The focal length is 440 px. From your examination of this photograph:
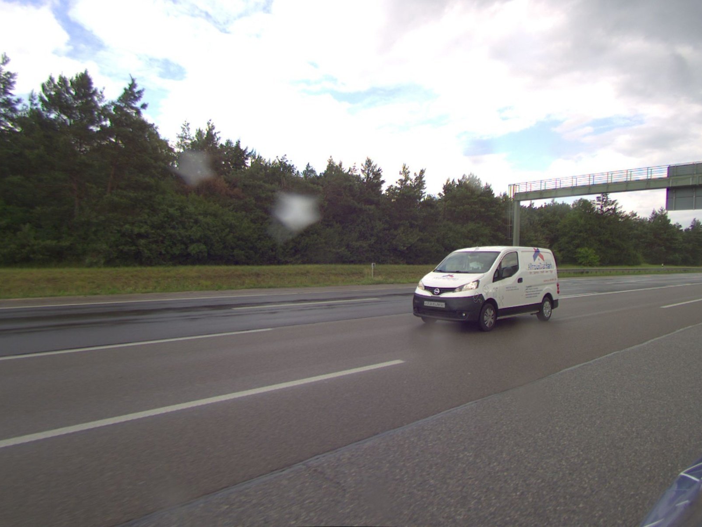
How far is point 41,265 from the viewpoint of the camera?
2275 cm

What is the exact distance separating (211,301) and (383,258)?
25319mm

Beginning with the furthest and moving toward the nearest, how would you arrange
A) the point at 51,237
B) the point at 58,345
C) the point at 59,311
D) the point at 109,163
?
the point at 109,163, the point at 51,237, the point at 59,311, the point at 58,345

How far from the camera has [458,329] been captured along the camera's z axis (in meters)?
9.35

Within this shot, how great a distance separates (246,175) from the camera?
35.0 m

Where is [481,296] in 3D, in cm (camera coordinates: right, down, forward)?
(274, 66, 915)

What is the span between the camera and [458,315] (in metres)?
9.31

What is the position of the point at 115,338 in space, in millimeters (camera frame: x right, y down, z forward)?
(-4286, 1308, 7877)

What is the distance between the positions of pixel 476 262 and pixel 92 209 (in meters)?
22.1

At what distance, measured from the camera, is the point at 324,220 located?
39397mm

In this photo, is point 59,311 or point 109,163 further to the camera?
point 109,163

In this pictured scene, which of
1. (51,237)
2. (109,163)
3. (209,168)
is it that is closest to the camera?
(51,237)

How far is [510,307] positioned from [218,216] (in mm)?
23667

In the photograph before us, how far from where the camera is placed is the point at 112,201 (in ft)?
77.9

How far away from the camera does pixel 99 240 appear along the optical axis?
79.6 ft

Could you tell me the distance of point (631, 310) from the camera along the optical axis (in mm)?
13218

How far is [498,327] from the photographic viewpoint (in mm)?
9415

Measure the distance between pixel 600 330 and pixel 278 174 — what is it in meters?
46.5

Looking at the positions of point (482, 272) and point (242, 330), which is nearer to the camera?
point (242, 330)

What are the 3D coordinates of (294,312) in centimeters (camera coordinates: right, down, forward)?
(-153, 129, 1178)

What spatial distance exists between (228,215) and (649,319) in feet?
83.5

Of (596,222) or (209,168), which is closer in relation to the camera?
(209,168)

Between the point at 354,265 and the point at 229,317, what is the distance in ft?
77.1
